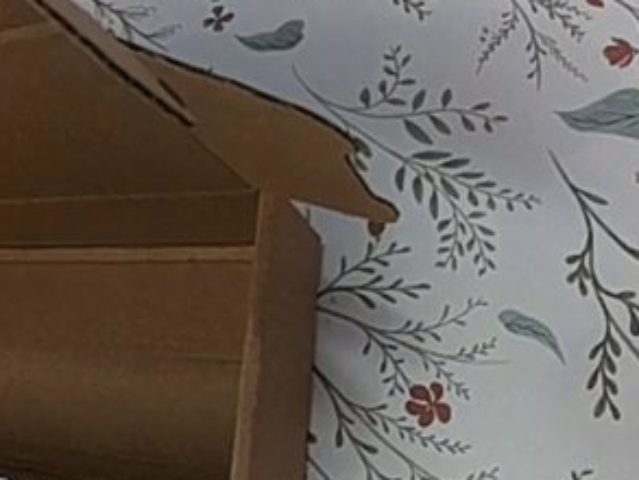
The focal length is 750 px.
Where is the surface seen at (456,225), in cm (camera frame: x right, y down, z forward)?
(4.5, -0.5, 24.0)

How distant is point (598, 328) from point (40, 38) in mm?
178

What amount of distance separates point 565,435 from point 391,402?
0.055 meters

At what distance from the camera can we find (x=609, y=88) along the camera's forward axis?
239 mm

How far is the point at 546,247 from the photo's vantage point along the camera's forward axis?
0.752 ft

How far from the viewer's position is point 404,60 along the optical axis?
10.36 inches

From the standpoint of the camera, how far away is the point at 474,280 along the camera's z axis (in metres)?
0.233

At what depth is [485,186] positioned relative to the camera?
0.241 m

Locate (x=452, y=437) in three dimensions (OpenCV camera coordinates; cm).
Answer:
(4.1, 6.0, 22.0)

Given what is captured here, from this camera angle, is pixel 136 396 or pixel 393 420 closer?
pixel 393 420

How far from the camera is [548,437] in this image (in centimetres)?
21.2

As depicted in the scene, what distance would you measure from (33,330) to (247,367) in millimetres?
124

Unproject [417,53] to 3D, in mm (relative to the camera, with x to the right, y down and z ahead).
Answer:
(35, -68, 263)

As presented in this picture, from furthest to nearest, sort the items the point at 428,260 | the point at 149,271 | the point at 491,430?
the point at 149,271, the point at 428,260, the point at 491,430

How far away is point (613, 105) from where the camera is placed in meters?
0.236

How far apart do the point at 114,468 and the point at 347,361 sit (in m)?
0.091

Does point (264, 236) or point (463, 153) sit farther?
point (463, 153)

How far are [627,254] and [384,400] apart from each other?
0.293 feet

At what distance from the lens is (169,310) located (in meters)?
0.255

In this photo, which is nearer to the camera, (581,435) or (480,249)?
(581,435)

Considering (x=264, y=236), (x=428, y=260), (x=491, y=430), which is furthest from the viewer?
(x=428, y=260)

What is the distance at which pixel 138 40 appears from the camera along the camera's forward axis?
0.301 metres

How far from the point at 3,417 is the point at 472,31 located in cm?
22.8
